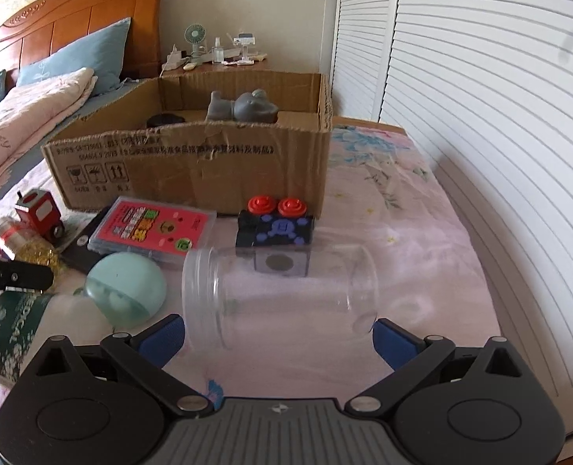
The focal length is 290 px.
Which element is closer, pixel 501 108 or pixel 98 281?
pixel 98 281

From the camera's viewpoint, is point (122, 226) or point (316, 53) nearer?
point (122, 226)

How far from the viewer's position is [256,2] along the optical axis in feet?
3.577

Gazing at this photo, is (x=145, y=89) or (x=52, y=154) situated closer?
(x=52, y=154)

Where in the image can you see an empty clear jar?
(280, 292)

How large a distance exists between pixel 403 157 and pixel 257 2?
1.306 meters

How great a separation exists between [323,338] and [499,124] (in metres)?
0.372

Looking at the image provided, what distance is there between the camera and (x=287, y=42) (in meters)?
1.247

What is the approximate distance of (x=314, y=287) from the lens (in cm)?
18.2

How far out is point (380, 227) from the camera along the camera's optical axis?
22.4 cm

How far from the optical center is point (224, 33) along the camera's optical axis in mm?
1179

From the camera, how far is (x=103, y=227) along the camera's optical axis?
0.614 feet

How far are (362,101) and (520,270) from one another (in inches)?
32.16

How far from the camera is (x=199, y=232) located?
0.662ft

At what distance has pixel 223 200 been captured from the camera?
21.5 centimetres

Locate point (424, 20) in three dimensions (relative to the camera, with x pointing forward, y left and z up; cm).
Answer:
(42.6, -27.8, 43.1)

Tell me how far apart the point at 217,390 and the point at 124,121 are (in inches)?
13.07

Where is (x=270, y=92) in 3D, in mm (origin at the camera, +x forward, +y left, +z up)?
(382, 22, 199)
